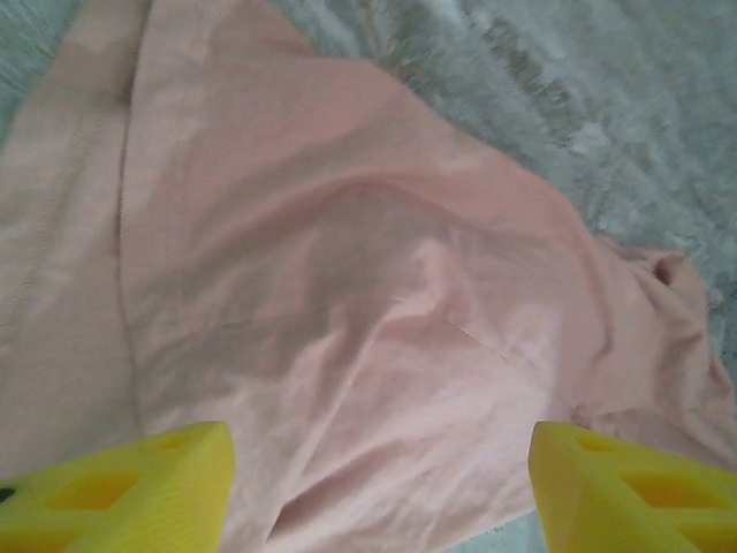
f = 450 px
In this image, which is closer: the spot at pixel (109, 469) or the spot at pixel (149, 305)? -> The spot at pixel (109, 469).
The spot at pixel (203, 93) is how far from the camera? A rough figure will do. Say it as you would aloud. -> Twenty centimetres.
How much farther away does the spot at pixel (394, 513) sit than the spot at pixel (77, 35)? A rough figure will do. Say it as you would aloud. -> Twelve centimetres.
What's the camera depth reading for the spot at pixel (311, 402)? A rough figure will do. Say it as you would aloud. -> Twenty centimetres.
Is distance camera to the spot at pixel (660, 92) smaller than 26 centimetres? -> No.
